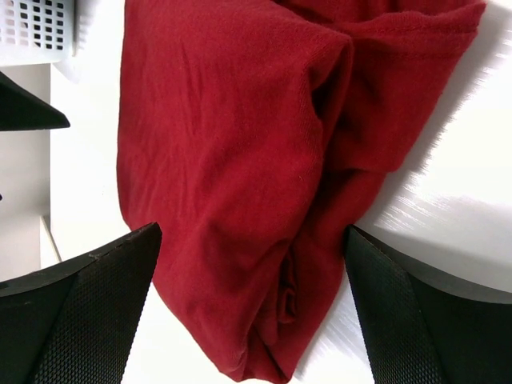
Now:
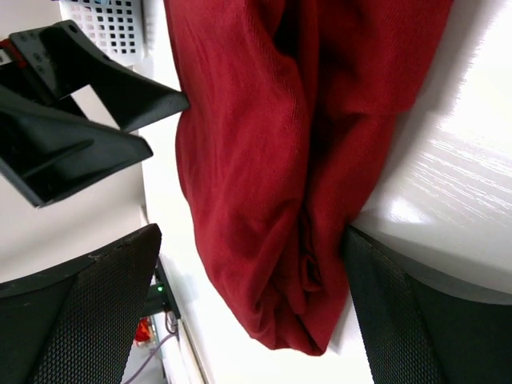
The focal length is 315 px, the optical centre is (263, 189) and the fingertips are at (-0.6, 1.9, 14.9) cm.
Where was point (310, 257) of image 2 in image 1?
[290, 290]
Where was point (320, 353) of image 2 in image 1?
[286, 381]
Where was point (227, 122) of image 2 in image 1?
[215, 157]
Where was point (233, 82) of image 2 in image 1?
[236, 124]
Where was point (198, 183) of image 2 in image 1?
[156, 209]
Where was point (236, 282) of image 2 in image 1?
[218, 318]
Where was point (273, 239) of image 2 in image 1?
[263, 276]
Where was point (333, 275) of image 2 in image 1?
[308, 307]
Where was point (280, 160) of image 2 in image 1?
[284, 205]
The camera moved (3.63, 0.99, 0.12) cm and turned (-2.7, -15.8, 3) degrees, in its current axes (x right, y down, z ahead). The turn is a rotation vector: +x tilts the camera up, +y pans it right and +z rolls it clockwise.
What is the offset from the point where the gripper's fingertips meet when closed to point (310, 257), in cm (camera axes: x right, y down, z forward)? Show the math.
In image 1: (290, 290)
Lens distortion: small
Without the rotation = (290, 290) rotated by (2.7, 15.8, -3) degrees = (386, 276)
Shift in x = 386 - 310 = 76 px
Pixels from centre = 386 - 263 = 123 px
Depth = (focal length × move right - pixels from centre × move ahead) / shift = (315 × 3.63 - 123 × 0.12) / 76 = (1143.45 - 14.76) / 76 = 1128.69 / 76 = 14.9 cm
Right of the camera = (x - centre x) × depth / focal length = (310 - 263) × 14.9 / 315 = 2.2 cm
Down from the camera = (y - centre y) × depth / focal length = (257 - 189) × 14.9 / 315 = 3.2 cm
From the fingertips = (right, down, depth) - fingertips = (2.2, 3.2, 14.9) - (-0.6, 1.9, 14.9) = (2.8, 1.3, 0.0) cm
Between the fingers? maybe
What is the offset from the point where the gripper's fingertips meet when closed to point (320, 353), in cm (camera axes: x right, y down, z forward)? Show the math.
In image 1: (286, 381)
Lens distortion: small
Without the rotation = (286, 381) rotated by (2.7, 15.8, -3) degrees = (386, 369)
Shift in x = 386 - 320 = 66 px
Pixels from centre = 386 - 263 = 123 px
Depth = (focal length × move right - pixels from centre × move ahead) / shift = (315 × 3.63 - 123 × 0.12) / 66 = (1143.45 - 14.76) / 66 = 1128.69 / 66 = 17.1 cm
Right of the camera = (x - centre x) × depth / focal length = (320 - 263) × 17.1 / 315 = 3.1 cm
Down from the camera = (y - centre y) × depth / focal length = (353 - 189) × 17.1 / 315 = 8.9 cm
From the fingertips = (right, down, depth) - fingertips = (3.1, 8.9, 17.1) - (-0.6, 1.9, 14.9) = (3.7, 7.0, 2.2) cm
Between the fingers? no
